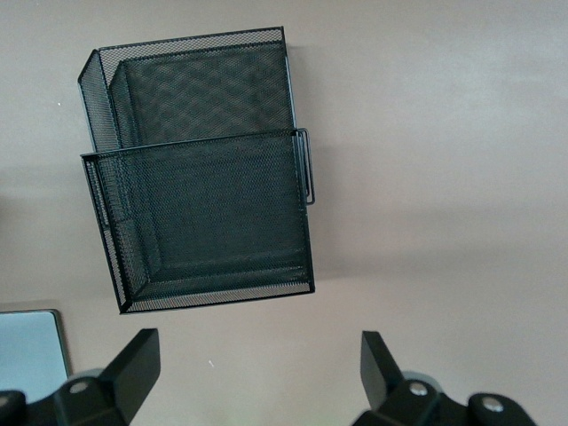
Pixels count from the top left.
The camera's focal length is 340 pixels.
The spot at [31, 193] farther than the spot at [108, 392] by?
432 millimeters.

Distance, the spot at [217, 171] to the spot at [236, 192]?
42 millimeters.

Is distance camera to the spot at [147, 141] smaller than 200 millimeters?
No.

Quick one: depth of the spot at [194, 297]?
436 millimeters.

